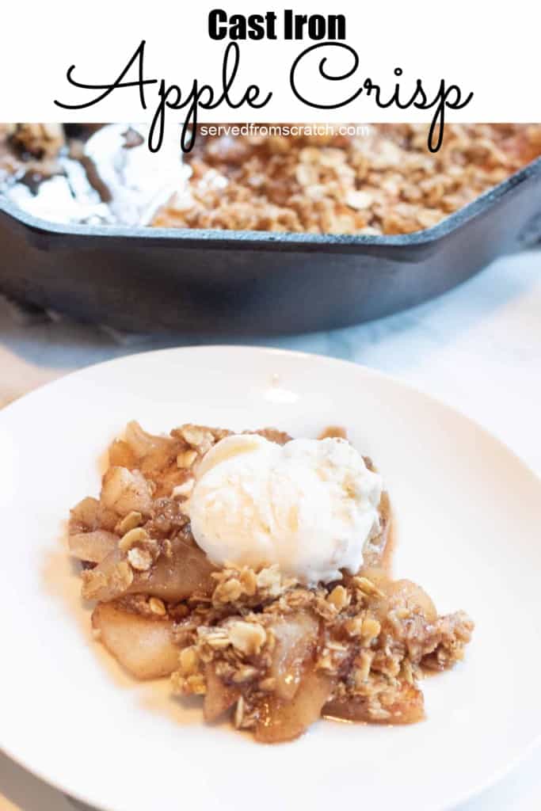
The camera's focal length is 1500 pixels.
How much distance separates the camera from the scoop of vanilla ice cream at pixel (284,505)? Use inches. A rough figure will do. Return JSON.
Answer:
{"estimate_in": 19}
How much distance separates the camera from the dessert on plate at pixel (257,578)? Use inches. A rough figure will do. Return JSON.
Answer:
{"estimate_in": 18}
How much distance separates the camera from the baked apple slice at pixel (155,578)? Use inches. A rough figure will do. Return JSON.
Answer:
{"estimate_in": 19}
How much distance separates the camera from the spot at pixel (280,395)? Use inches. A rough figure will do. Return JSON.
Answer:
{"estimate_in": 22}
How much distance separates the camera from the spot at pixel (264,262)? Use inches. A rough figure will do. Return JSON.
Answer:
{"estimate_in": 22}
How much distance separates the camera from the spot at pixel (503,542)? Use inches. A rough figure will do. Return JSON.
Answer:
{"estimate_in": 20}
